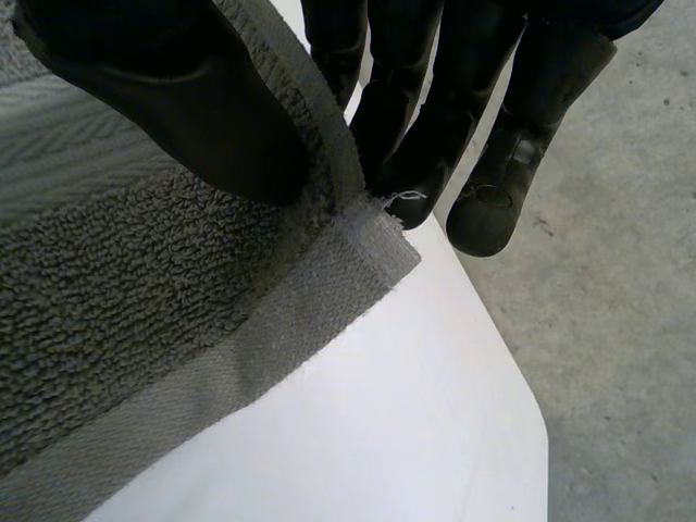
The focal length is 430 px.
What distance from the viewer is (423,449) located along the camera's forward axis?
28.7 centimetres

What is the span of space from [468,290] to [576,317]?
0.132m

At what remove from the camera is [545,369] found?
54.1cm

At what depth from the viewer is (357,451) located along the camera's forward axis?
23.5cm

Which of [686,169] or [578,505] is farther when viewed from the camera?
[578,505]

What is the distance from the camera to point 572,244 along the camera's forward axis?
1.612 ft

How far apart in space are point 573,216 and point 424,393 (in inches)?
11.66

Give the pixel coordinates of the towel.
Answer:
(109,283)

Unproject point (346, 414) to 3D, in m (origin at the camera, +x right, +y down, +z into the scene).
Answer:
(0.001, 0.089, 0.241)

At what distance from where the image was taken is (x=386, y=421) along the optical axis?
0.269m

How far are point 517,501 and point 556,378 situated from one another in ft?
0.685

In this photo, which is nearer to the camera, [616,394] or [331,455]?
[331,455]

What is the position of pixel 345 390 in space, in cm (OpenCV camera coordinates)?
(0.1, 7.7, 24.9)

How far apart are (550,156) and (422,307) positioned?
0.796 ft

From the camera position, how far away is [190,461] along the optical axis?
16.0 cm

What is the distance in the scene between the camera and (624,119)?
44.0 cm

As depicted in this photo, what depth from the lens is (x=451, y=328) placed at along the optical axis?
42.3cm

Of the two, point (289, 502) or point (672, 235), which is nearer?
point (289, 502)
